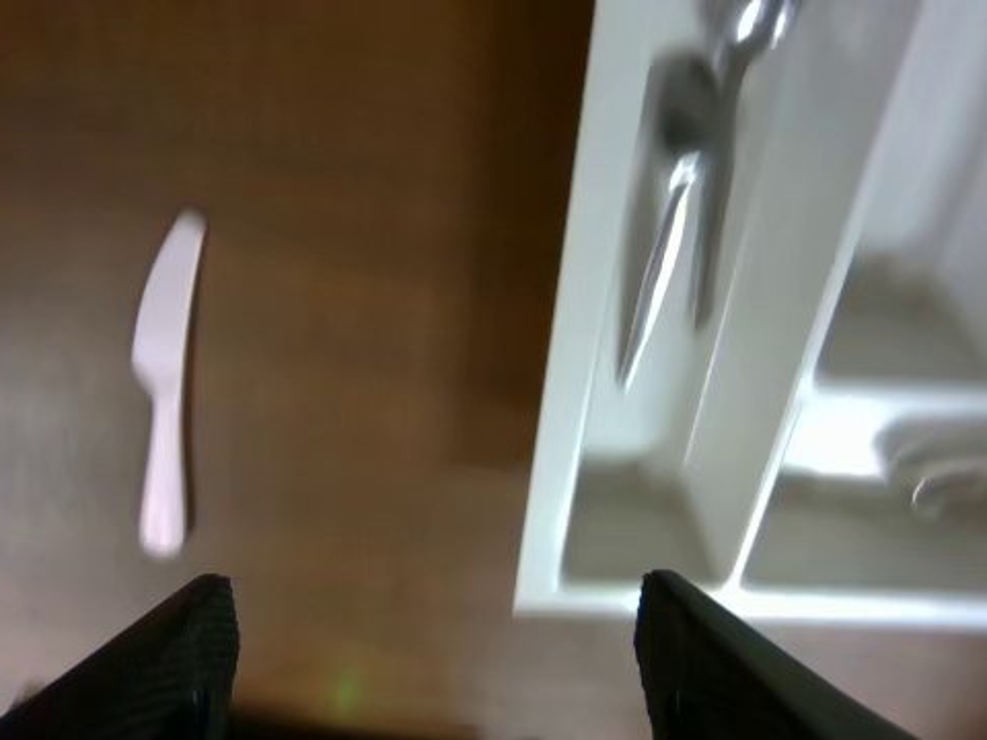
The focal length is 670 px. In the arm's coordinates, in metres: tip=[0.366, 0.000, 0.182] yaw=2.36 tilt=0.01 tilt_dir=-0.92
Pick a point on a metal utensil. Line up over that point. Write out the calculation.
Metal utensil: pixel (689, 95)
Spot straight below the gripper: (448, 246)
Offset right in the image ≈ 0.084 m
Offset up in the image ≈ 0.058 m
Image right, in the arm's axes = (cos(yaw), sin(yaw)) = (cos(2.36), sin(2.36)) = (-0.710, 0.704)
Image up, in the arm's axes = (-sin(yaw), cos(yaw)) = (-0.704, -0.710)
Move = offset right × image right + offset up × image up = 0.084 × (-0.710, 0.704) + 0.058 × (-0.704, -0.710) = (-0.100, 0.018) m
Goal = tip + move = (0.366, 0.000) + (-0.100, 0.018) = (0.266, 0.018) m
Distance to move = √((-0.100)² + 0.018²) = 0.102 m
Lined up already (within 0.02 m)? 0.102 ≥ 0.02, so no
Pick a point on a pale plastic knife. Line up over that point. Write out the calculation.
Pale plastic knife: pixel (167, 294)
Spot straight below the gripper: (448, 246)
Offset right in the image ≈ -0.116 m
Offset up in the image ≈ -0.022 m
Image right, in the arm's axes = (cos(yaw), sin(yaw)) = (cos(2.36), sin(2.36)) = (-0.710, 0.704)
Image up, in the arm's axes = (-sin(yaw), cos(yaw)) = (-0.704, -0.710)
Move = offset right × image right + offset up × image up = -0.116 × (-0.710, 0.704) + (-0.022) × (-0.704, -0.710) = (0.098, -0.066) m
Goal = tip + move = (0.366, 0.000) + (0.098, -0.066) = (0.464, -0.066) m
Distance to move = √(0.098² + (-0.066)²) = 0.118 m
Lined up already (within 0.02 m)? 0.118 ≥ 0.02, so no
